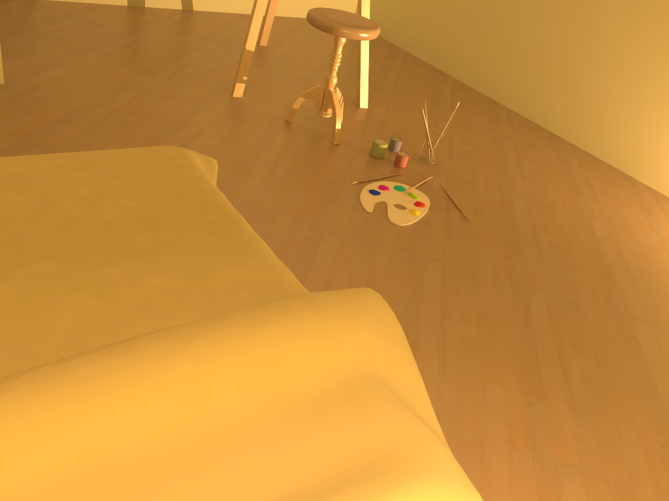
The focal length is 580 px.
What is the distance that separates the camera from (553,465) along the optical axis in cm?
148

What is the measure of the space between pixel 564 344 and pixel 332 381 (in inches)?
47.8

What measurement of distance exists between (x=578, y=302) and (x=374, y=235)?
0.79 metres

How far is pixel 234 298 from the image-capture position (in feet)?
3.59

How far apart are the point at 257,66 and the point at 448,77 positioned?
154cm

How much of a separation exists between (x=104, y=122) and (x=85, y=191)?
1370mm

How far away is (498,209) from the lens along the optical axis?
264 cm

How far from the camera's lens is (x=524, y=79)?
386 cm

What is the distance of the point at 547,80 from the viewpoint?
12.2ft

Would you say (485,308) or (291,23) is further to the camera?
(291,23)

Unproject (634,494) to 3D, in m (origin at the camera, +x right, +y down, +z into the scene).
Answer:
(0.76, 0.62, 1.46)

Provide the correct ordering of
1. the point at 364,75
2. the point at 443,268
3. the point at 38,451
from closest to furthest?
the point at 38,451 → the point at 443,268 → the point at 364,75

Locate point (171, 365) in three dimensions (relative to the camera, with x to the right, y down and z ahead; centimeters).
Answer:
(-24, 17, 85)

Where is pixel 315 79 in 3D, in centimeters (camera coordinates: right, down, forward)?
(-12, -106, 360)

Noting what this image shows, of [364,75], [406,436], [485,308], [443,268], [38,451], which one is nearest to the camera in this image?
[38,451]

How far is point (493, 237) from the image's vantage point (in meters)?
2.42

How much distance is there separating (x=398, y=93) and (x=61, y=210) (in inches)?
113

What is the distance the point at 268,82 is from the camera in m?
3.38

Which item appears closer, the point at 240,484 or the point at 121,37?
the point at 240,484

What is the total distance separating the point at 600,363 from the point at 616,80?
2170 millimetres

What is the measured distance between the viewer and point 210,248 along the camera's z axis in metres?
1.20

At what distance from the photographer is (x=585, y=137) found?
11.8ft

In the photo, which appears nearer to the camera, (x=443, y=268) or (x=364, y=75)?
(x=443, y=268)
